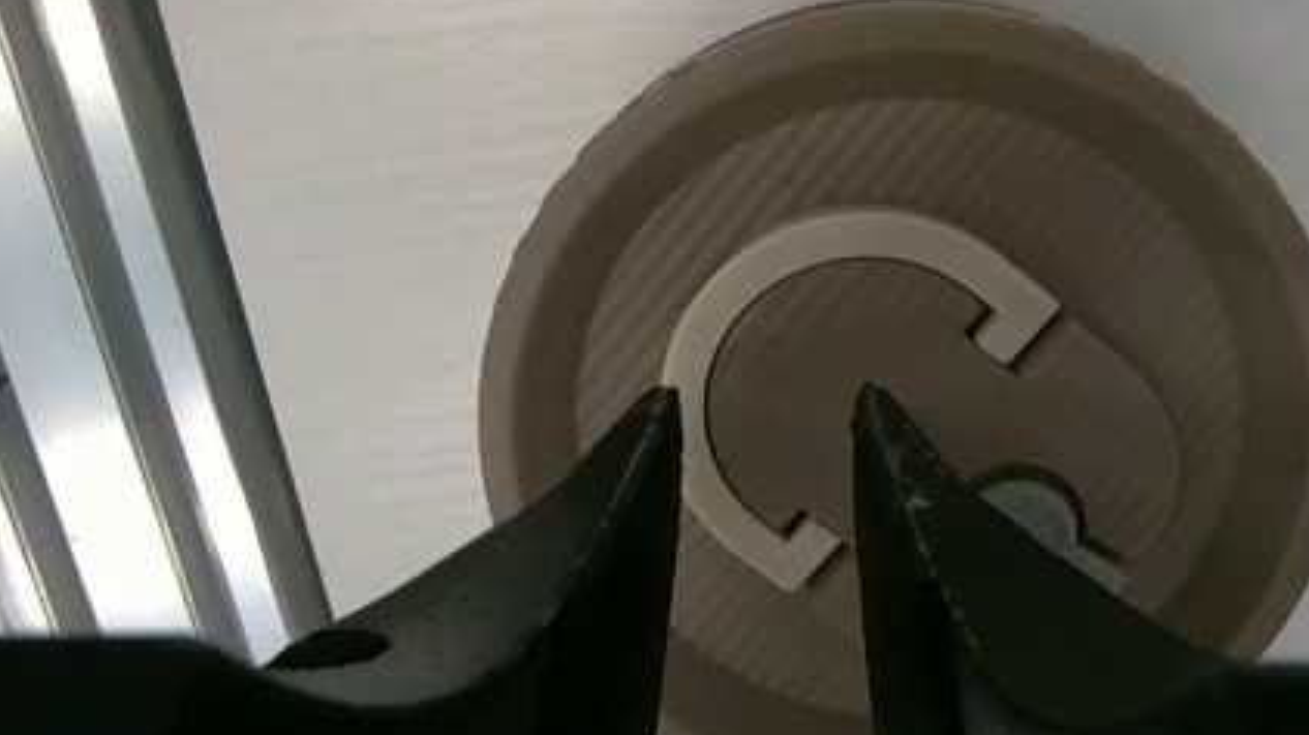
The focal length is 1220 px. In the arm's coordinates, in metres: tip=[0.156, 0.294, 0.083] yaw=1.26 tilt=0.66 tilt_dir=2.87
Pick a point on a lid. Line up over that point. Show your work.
Lid: pixel (953, 206)
Where the gripper would land: (764, 372)
Offset right in the picture ≈ 0.025 m
Offset up in the picture ≈ 0.022 m
Picture right, in the arm's axes = (cos(yaw), sin(yaw)) = (cos(1.26), sin(1.26)) = (0.306, 0.952)
Picture up, in the arm's axes = (-sin(yaw), cos(yaw)) = (-0.952, 0.306)
Move = offset right × picture right + offset up × picture up = 0.025 × (0.306, 0.952) + 0.022 × (-0.952, 0.306) = (-0.013, 0.031) m
Target = tip + move = (0.156, 0.294) + (-0.013, 0.031) = (0.143, 0.325) m
Length of the move = √((-0.013)² + 0.031²) = 0.034 m
Lined up already (within 0.02 m)? 0.034 ≥ 0.02, so no
